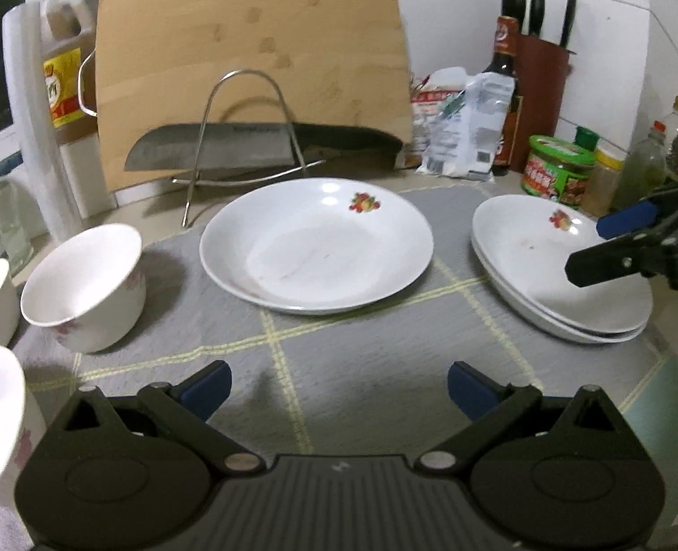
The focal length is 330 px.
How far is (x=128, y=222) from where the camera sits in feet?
1.088

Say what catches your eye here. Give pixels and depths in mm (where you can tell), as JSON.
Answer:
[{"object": "wire rack", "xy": [250, 132]}, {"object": "leaning bamboo board", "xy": [247, 37], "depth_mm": 270}]

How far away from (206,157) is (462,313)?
27.1 cm

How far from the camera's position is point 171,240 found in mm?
294

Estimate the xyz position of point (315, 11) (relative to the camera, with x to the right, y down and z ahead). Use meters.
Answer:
(-0.027, -0.291, 0.281)

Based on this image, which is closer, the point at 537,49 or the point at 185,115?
the point at 185,115

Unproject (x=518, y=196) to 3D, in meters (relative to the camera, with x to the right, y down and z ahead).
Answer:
(0.176, -0.079, 0.287)

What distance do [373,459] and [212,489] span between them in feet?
0.105

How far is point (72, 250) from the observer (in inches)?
8.02

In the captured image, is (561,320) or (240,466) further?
(561,320)

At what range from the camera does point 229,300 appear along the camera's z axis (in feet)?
0.765

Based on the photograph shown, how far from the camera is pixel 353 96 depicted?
1.085 feet

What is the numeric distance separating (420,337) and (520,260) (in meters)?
0.140

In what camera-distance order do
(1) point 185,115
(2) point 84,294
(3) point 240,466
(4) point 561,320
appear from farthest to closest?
(1) point 185,115 > (2) point 84,294 > (4) point 561,320 > (3) point 240,466

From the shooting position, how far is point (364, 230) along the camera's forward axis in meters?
0.296

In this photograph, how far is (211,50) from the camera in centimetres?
26.2

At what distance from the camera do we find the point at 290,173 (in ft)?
1.185

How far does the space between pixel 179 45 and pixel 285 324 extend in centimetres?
29.4
